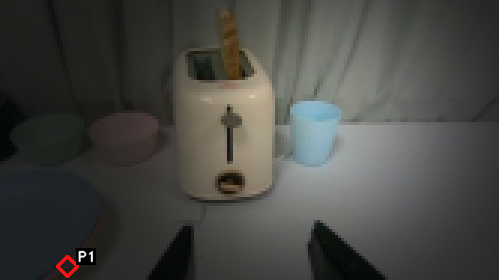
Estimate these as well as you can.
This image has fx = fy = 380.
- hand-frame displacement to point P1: 14.6 centimeters left, then 22.3 centimeters down, then 19.2 centimeters forward.
